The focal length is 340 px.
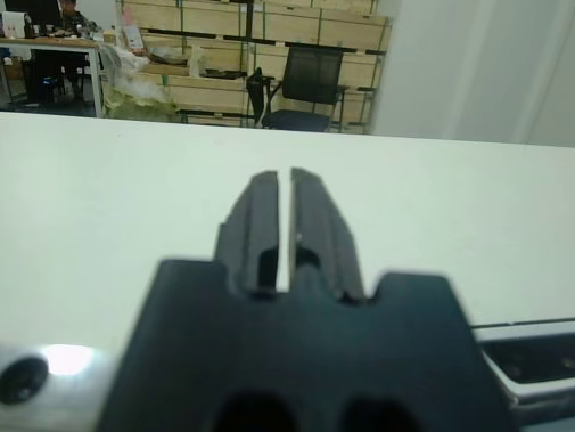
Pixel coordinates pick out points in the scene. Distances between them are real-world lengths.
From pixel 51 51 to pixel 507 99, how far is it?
137.80 inches

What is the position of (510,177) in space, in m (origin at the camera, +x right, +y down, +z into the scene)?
(0.352, -0.061, 0.534)

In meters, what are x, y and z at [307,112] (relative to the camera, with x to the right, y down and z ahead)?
(0.133, -0.675, 2.164)

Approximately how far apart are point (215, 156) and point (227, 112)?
5.736 ft

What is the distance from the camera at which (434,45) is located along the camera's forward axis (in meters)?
2.025

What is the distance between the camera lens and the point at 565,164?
63.4 centimetres

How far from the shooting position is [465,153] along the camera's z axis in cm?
64.9

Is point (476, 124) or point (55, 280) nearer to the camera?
point (55, 280)

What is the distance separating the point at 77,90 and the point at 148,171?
3171mm

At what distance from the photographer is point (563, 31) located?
1982 mm

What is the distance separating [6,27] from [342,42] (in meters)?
2.401

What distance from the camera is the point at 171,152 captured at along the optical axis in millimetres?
505

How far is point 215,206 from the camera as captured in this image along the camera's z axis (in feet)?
1.168

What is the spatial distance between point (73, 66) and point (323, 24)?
7.153 feet

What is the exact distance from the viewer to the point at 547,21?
1958mm

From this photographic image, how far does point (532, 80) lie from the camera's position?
6.894ft

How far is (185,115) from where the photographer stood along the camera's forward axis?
213.0 centimetres

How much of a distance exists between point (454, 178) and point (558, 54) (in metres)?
2.274

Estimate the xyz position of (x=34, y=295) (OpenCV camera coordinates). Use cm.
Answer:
(-16.6, 5.2, 21.8)

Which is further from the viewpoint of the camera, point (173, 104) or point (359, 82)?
point (359, 82)

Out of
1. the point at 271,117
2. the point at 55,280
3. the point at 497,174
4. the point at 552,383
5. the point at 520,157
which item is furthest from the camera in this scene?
the point at 271,117

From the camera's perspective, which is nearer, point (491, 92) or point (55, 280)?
point (55, 280)

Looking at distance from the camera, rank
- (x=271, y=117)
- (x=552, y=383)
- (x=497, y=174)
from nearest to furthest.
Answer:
(x=552, y=383) → (x=497, y=174) → (x=271, y=117)
